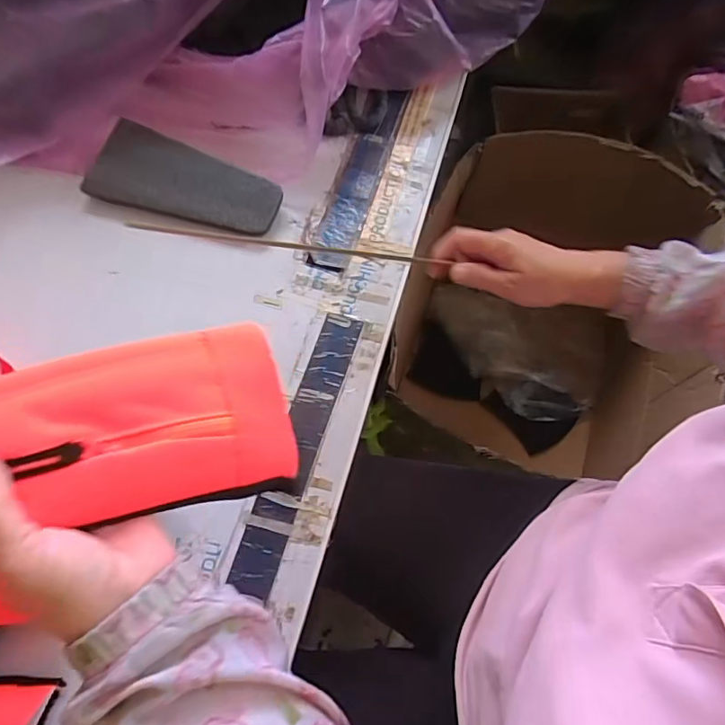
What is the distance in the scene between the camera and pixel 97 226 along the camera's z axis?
59.3cm

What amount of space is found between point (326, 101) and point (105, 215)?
0.883 feet

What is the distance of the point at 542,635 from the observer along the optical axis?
0.29 metres

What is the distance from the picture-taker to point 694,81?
3.432 ft

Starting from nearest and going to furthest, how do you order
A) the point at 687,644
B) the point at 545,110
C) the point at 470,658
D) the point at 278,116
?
1. the point at 687,644
2. the point at 470,658
3. the point at 278,116
4. the point at 545,110

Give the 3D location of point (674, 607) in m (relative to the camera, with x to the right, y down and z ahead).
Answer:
(0.150, 0.118, 0.243)

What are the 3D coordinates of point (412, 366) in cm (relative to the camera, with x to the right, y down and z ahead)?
(12.6, 1.0, 129.8)

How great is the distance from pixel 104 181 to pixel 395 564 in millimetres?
511

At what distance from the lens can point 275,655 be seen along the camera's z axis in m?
0.29

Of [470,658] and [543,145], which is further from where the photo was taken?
[543,145]

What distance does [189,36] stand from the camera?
2.203 feet

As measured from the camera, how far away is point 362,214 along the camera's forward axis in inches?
23.51

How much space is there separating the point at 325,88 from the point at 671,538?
509 millimetres

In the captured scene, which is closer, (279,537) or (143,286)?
(279,537)

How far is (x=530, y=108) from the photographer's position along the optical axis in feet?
4.43

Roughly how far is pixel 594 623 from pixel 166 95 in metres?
0.68

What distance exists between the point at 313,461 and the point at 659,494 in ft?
0.96

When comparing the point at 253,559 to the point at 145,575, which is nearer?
the point at 145,575

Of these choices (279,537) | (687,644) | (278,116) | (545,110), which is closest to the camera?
(687,644)

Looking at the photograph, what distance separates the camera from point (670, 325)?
0.43m

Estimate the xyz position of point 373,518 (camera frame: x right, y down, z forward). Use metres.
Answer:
(0.012, 0.163, 0.544)

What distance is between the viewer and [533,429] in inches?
48.26

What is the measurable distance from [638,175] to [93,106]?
89.9 cm
